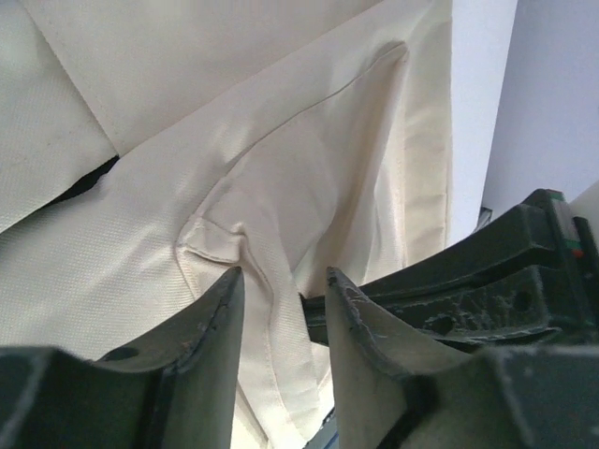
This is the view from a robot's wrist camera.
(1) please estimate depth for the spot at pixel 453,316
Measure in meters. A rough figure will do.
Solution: 0.16 meters.
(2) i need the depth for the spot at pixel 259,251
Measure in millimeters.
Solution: 176 millimeters.
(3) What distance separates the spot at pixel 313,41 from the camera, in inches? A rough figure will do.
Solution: 8 inches.
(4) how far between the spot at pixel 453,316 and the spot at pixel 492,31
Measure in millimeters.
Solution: 462 millimeters.
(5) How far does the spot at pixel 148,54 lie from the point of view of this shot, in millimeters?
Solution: 158 millimeters.
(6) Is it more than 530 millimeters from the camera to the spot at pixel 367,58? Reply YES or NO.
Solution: NO.
